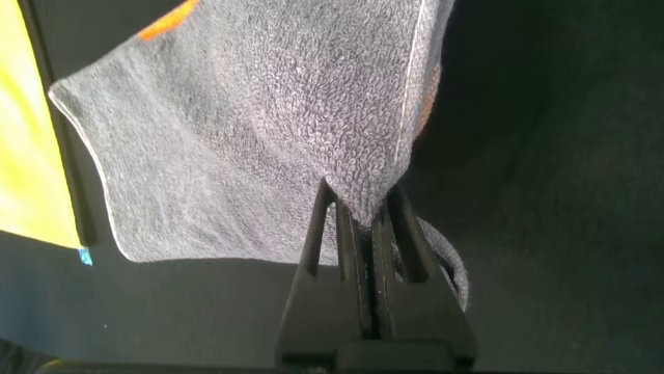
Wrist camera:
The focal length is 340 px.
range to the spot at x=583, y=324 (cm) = 20.0
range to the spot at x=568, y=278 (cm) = 19.7
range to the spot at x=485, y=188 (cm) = 20.0
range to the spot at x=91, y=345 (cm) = 43.4
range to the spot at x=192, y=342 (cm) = 35.0
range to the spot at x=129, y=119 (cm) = 26.1
